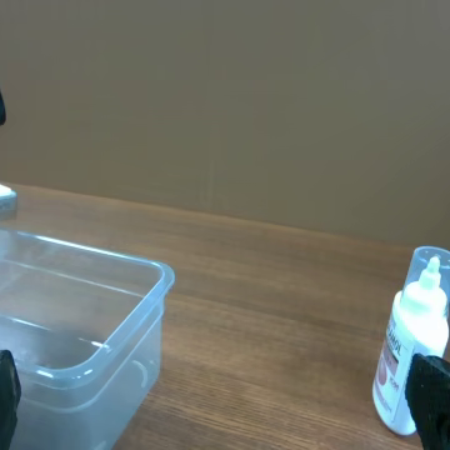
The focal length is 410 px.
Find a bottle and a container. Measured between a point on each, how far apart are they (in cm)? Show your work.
Bottle: pixel (418, 331), depth ~ 26.6 cm
Container: pixel (70, 295), depth ~ 36.0 cm
Gap in the image plane ~ 26.4 cm
Depth gap = 36.0 - 26.6 = 9.4 cm
Total distance = sqrt(gap in the image plane**2 + depth gap**2) = sqrt(26.4**2 + 9.4**2) = 28.0 cm
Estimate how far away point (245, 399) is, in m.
0.33
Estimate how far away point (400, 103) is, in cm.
52.7
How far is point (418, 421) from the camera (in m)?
0.09
